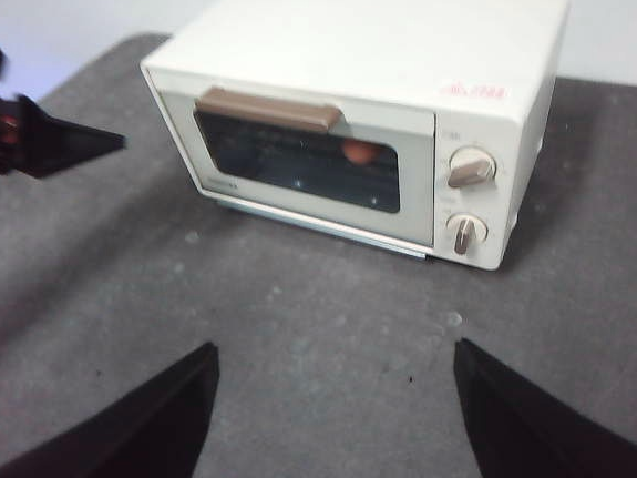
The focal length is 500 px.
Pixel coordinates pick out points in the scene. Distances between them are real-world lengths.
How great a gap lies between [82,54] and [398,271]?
3.034 ft

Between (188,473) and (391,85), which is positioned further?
(391,85)

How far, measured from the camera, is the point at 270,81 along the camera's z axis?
16.87 inches

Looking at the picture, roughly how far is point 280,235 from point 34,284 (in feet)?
0.948

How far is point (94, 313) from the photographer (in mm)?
552

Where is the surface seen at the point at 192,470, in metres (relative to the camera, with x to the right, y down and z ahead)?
(-0.027, 0.049, 0.108)

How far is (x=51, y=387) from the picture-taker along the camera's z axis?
496 mm

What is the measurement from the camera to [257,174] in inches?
21.53

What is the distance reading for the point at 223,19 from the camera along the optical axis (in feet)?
1.698

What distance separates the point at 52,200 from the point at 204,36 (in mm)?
348

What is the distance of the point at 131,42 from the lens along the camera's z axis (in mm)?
982

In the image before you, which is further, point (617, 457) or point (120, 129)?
point (120, 129)

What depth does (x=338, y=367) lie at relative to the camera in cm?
46.5

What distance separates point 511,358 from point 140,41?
0.891 m

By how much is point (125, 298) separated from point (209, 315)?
10.4 cm

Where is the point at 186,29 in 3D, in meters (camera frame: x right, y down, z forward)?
(-0.134, -0.213, 0.515)

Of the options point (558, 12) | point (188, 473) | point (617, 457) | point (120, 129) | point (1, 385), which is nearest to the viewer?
point (617, 457)

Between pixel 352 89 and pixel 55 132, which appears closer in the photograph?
pixel 352 89

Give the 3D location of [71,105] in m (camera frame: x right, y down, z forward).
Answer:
(-0.412, -0.222, 0.853)

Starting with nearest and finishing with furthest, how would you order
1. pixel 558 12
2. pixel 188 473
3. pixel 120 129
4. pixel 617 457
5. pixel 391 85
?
pixel 617 457 → pixel 188 473 → pixel 391 85 → pixel 558 12 → pixel 120 129

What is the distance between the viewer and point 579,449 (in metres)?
0.073

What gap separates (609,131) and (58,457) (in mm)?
706

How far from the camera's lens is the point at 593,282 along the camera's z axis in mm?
483
